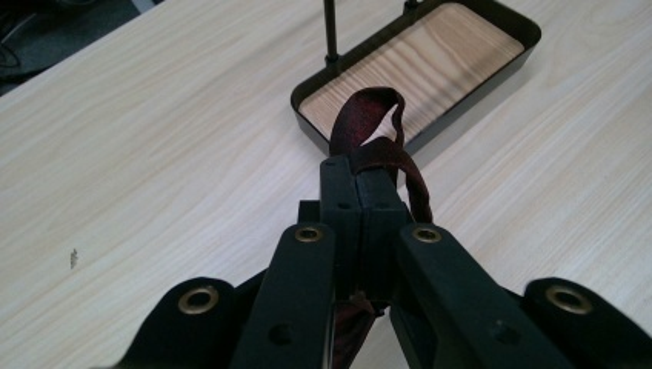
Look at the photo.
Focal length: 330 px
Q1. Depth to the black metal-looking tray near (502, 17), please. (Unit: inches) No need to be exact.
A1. Approximately 12 in.

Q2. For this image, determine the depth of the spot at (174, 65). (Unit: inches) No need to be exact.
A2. Approximately 13 in.

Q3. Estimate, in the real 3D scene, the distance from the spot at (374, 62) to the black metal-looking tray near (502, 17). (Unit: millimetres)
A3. Approximately 119 mm.

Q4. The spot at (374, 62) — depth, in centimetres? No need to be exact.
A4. Approximately 30 cm.

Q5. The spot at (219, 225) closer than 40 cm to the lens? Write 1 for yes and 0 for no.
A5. 1

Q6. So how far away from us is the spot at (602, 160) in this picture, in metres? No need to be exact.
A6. Approximately 0.25 m.

